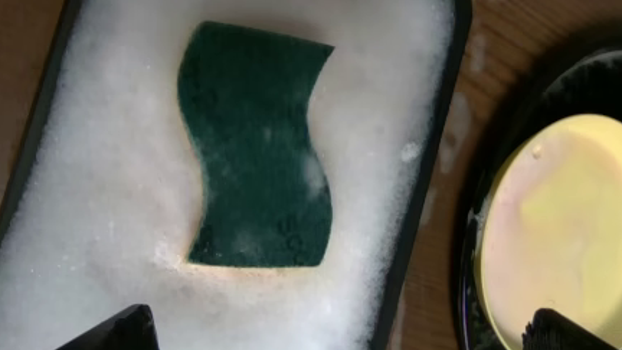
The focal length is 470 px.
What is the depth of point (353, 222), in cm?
24.9
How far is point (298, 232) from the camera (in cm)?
23.3
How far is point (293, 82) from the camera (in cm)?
23.0
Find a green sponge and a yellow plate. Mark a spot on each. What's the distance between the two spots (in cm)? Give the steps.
Green sponge: pixel (249, 68), depth ≈ 22.0 cm
Yellow plate: pixel (576, 226), depth ≈ 34.6 cm
Offset across the image ≈ 23.6 cm
Depth offset = 34.6 − 22.0 = 12.6 cm
Total distance = √(offset across the image² + depth offset²) = √(23.6² + 12.6²) = 26.8 cm
